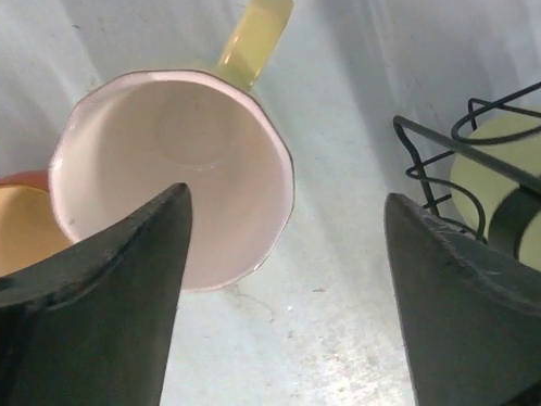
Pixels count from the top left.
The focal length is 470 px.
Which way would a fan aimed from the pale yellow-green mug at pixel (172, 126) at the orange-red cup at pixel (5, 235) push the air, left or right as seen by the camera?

Left.

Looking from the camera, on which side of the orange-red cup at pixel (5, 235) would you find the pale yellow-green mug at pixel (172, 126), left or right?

Right.

